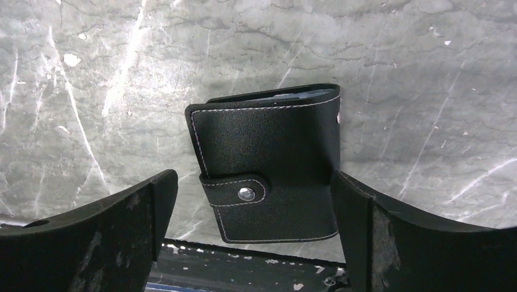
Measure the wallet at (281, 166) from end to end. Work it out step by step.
Real size ≈ 8.1 cm
Edges: (199, 178), (339, 158)
Size in the image = √((339 - 199)² + (178 - 158)²) = 141 px
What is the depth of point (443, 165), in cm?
16.2
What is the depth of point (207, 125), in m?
0.134
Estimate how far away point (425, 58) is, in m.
0.130
